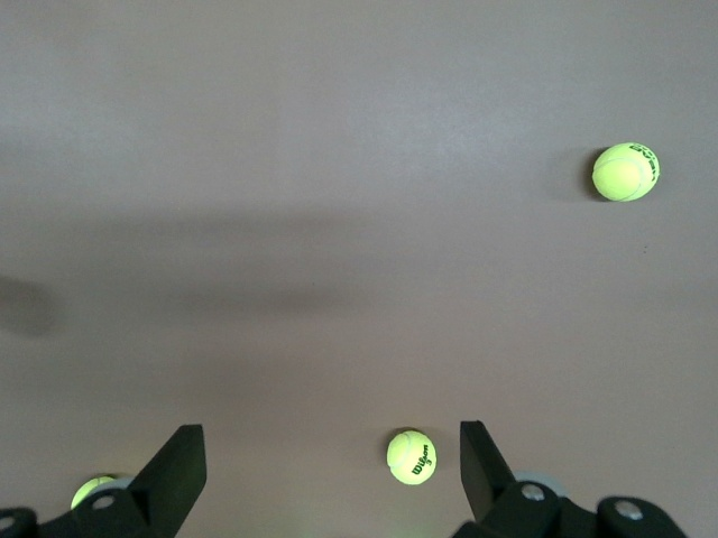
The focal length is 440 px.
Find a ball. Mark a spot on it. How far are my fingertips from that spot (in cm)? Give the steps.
Where the fingertips would meet: pixel (333, 428), depth ≈ 16.4 cm
Ball: pixel (626, 170), depth ≈ 47.9 cm
Ahead = object depth - fingertip depth = 47.9 - 16.4 = 31.5 cm
Right of the fingertips ≈ 30.5 cm
Down from the fingertips ≈ -17.1 cm
Total distance = √(ahead² + right² + down²) = √(31.5² + 30.5² + (-17.1)²) = 47.1 cm
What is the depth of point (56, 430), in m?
0.64
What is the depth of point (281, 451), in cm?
63.9
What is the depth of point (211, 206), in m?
0.55
